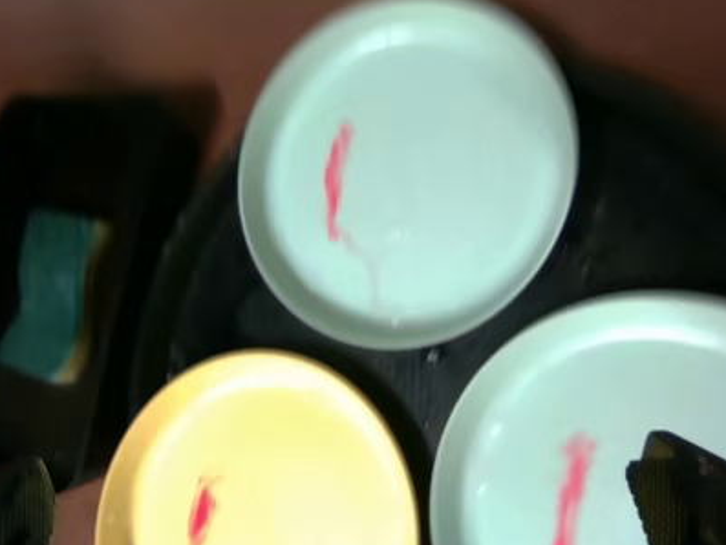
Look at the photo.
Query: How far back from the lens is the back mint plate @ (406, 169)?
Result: around 32.9 centimeters
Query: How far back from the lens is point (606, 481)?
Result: around 26.9 centimeters
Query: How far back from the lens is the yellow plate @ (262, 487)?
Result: around 32.9 centimeters
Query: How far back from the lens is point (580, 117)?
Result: around 30.4 centimeters
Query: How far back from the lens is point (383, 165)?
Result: around 33.5 centimeters
